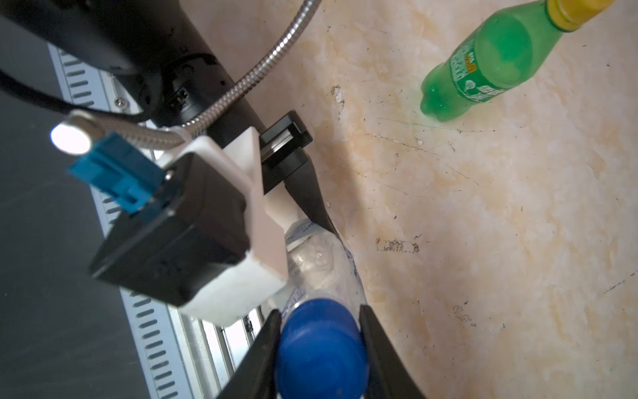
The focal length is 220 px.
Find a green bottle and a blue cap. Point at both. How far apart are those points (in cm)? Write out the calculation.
Green bottle: at (499, 57), depth ≈ 18.6 cm
Blue cap: at (322, 369), depth ≈ 7.0 cm
Gap across the image ≈ 21.6 cm
Depth gap = 18.6 − 7.0 = 11.6 cm
Straight-line distance = √(gap across the image² + depth gap²) = √(21.6² + 11.6²) = 24.5 cm
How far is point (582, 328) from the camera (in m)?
0.320
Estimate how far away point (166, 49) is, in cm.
11.5
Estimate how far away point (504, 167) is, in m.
0.308
